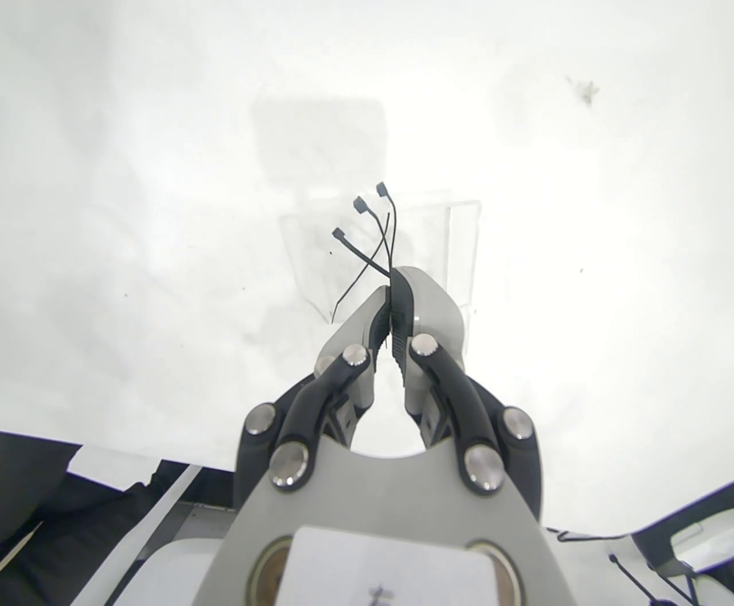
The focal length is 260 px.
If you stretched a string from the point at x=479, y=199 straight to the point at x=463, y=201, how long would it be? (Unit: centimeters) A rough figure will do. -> approximately 1 centimeter
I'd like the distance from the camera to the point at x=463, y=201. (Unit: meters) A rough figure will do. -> approximately 0.15 meters
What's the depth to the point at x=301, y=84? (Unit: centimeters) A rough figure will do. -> approximately 13 centimeters
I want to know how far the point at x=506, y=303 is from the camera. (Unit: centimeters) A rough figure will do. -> approximately 19 centimeters
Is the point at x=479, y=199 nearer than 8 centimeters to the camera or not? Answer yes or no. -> no
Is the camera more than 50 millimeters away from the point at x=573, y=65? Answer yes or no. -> yes
